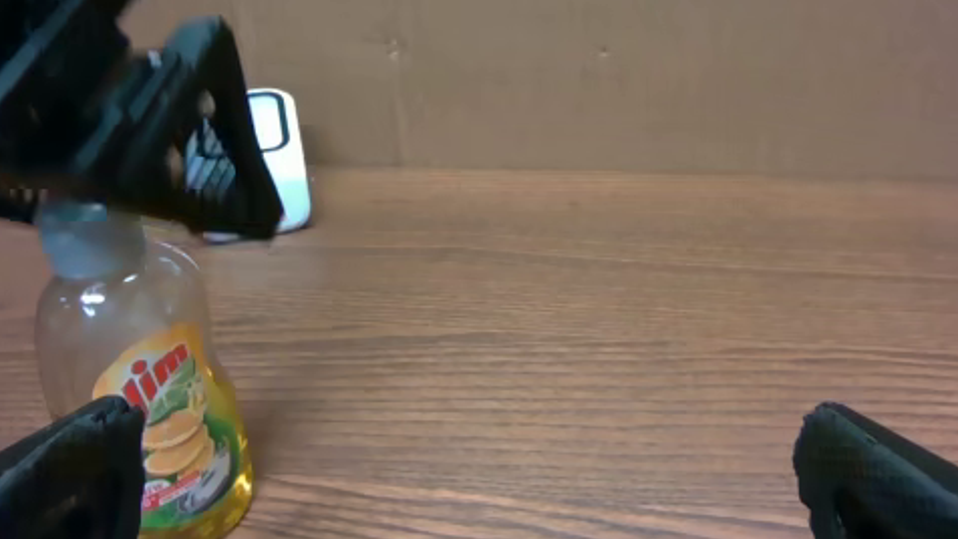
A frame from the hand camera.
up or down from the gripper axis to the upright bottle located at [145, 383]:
down
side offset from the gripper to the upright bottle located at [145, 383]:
4.9 in to the left
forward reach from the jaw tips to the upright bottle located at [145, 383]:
4.4 in
